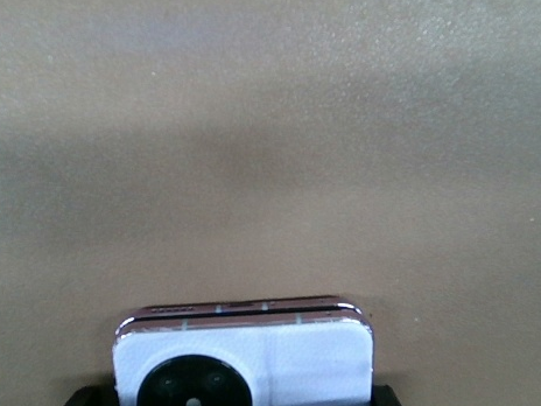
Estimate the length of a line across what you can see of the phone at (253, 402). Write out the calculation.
Actual span ≈ 7.0 cm
Endpoints: (120, 402), (369, 402)
Apparent span = 369 - 120 = 249 px
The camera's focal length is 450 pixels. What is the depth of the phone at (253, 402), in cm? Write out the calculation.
Depth = focal length * actual span / apparent span = 450 * 7.0 / 249 = 12.7 cm
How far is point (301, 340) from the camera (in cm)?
12.4
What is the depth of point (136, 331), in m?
0.121
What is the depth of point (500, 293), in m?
0.141
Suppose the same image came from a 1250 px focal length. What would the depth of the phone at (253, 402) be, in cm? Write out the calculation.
Depth = focal length * actual span / apparent span = 1250 * 7.0 / 249 = 35.1 cm
